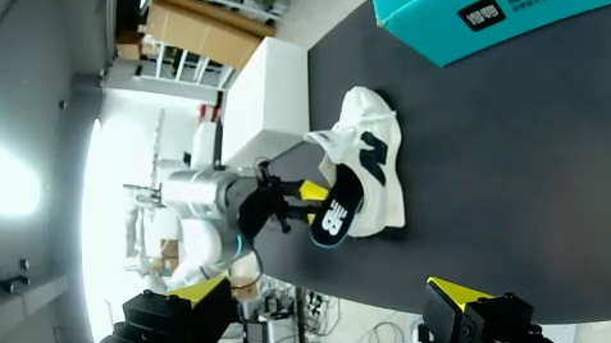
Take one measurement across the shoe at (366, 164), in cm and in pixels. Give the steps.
Real size ≈ 13.5 cm
Opposite edges: (319, 168), (395, 162)
Apparent size = √((395 - 319)² + (168 - 162)²) = 76 px
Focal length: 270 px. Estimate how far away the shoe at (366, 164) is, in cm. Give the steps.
Depth = focal length · real size / apparent size = 270 · 13.5 / 76 = 48.0 cm
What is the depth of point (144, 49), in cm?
344.2
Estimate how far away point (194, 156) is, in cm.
186.0
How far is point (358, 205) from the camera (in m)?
0.423
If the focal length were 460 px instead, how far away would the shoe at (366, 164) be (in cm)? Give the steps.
Depth = focal length · real size / apparent size = 460 · 13.5 / 76 = 81.7 cm
